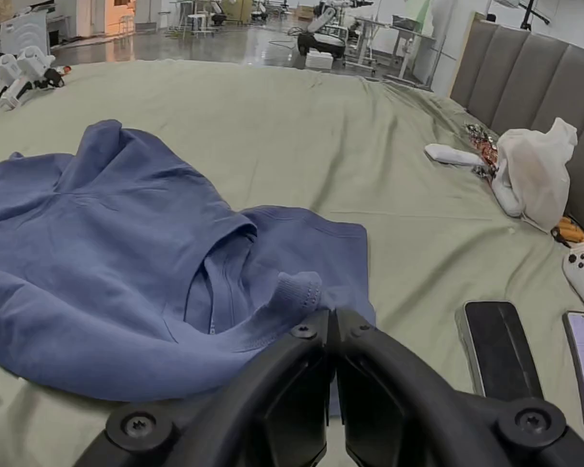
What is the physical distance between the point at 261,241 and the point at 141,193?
6.18 inches

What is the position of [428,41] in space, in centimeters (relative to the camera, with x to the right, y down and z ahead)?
(178.1, -259.0, 274.2)

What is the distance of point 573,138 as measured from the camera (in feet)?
0.852

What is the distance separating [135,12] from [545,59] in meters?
7.716

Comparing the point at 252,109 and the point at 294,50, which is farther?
the point at 294,50

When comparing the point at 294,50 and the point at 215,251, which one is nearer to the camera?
the point at 215,251

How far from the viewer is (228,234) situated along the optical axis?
0.267m

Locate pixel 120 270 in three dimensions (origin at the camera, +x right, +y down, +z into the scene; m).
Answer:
(-0.164, 0.040, 0.233)

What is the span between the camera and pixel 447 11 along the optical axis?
7.067ft

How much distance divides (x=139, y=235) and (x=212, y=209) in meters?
0.084

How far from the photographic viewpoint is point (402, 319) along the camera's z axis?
23.8 cm

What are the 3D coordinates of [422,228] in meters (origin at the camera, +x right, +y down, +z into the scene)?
(0.168, -0.003, 0.326)

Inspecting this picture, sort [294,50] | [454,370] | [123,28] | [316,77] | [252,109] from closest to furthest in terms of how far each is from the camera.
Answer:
1. [454,370]
2. [252,109]
3. [316,77]
4. [294,50]
5. [123,28]

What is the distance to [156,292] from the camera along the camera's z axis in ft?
0.744

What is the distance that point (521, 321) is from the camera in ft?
0.749

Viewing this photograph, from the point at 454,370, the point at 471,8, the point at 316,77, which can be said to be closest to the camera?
the point at 454,370

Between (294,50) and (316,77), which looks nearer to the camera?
(316,77)

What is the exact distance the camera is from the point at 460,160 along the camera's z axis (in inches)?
18.19

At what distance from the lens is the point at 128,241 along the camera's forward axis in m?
0.251

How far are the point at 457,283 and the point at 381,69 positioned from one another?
13.771 feet

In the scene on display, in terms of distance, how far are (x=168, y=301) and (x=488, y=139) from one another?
0.777m

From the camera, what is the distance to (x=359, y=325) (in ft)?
0.292

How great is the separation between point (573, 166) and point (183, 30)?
630.1cm
